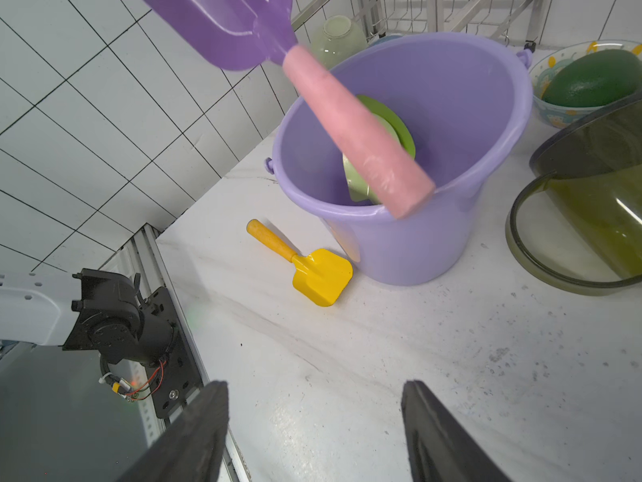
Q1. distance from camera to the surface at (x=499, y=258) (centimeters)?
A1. 31.3 centimeters

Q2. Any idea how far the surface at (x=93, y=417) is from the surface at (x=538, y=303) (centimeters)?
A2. 61.2 centimeters

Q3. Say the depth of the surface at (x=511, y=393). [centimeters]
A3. 25.2 centimeters

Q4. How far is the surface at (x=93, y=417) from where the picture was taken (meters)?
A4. 0.401 meters

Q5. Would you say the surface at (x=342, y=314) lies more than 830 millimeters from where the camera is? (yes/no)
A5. No

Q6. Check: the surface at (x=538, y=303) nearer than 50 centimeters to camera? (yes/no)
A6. Yes

